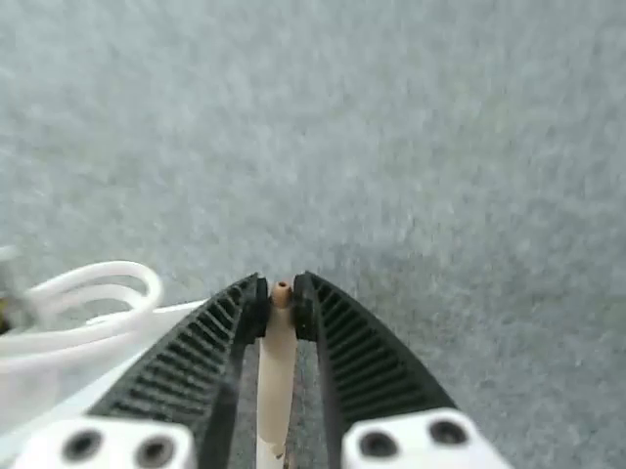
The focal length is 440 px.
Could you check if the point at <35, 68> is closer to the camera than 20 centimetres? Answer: No.
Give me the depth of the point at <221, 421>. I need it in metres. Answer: 0.091 metres.
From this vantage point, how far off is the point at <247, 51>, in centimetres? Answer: 30.1 centimetres.
